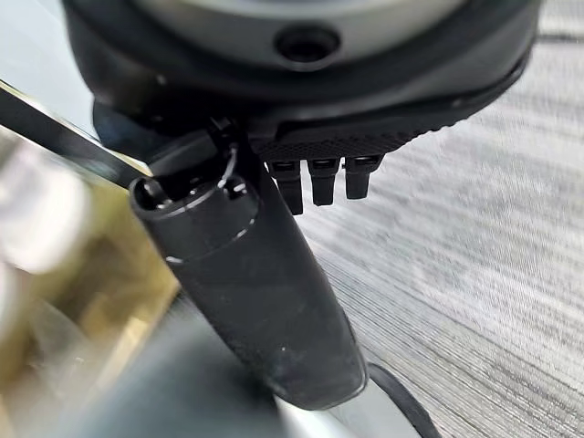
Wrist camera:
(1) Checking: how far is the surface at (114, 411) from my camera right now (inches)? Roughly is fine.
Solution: It's 3 in away.
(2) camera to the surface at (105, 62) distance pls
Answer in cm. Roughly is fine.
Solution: The depth is 5 cm.
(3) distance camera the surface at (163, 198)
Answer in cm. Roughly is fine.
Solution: Estimated at 6 cm.
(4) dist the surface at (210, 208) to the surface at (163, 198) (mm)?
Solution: About 12 mm, straight-line.
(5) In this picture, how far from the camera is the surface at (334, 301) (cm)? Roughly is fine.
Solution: Around 10 cm.
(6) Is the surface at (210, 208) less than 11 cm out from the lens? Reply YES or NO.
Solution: YES.
